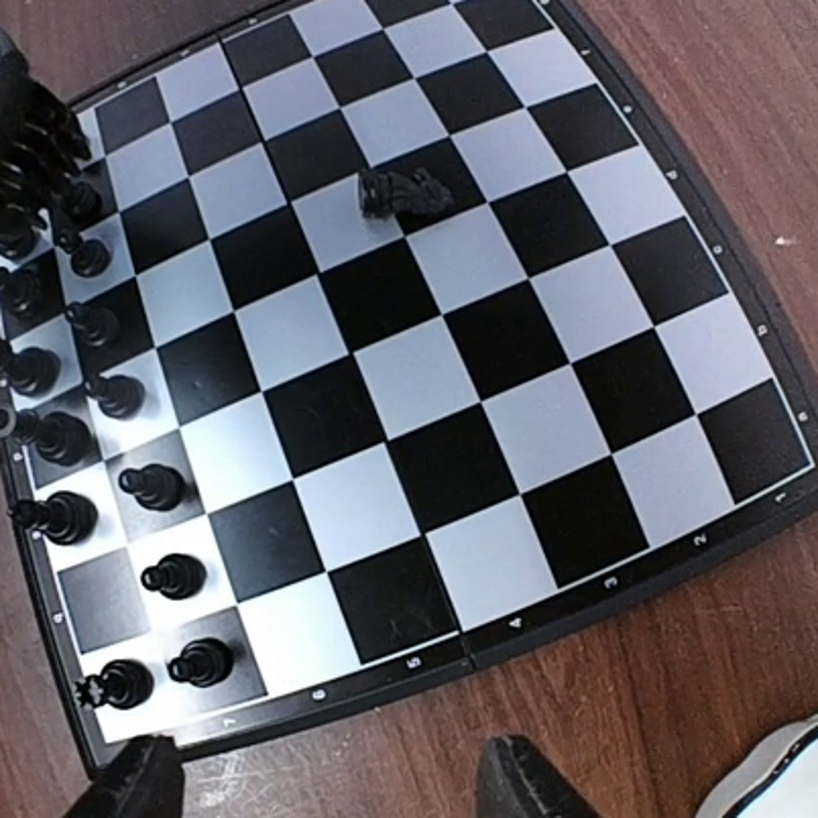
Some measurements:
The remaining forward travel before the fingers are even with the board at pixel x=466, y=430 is 12.9 centimeters.
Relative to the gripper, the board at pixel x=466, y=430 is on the right.
